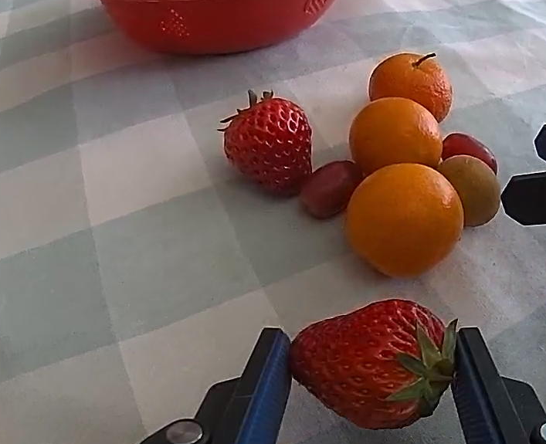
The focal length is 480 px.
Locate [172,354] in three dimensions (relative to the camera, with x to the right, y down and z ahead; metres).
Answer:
(-0.034, 0.043, 0.149)

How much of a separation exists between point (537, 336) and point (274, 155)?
11.8 centimetres

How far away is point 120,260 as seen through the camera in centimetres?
17.4

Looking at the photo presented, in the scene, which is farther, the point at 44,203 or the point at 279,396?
the point at 44,203

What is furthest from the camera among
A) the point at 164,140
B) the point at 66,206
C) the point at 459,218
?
the point at 164,140

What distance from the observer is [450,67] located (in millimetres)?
253

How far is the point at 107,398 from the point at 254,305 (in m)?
0.059

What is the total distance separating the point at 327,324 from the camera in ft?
0.378

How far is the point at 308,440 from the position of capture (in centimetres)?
13.0

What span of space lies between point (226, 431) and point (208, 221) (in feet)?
0.363

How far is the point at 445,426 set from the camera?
0.129 m

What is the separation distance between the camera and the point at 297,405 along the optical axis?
0.137 meters

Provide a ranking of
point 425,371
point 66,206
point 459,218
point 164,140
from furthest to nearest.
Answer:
1. point 164,140
2. point 66,206
3. point 459,218
4. point 425,371

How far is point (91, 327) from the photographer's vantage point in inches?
6.13

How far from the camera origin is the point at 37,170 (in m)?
0.206

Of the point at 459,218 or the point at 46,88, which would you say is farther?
the point at 46,88

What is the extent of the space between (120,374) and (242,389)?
6.8cm

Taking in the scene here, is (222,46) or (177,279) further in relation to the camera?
(222,46)

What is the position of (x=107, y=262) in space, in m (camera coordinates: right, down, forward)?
(-0.063, 0.015, 0.173)

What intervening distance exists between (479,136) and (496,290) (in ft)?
0.295

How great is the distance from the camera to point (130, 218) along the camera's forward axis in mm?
187

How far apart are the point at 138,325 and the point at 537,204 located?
146 millimetres

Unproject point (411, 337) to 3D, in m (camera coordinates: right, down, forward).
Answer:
(0.031, 0.026, 0.103)
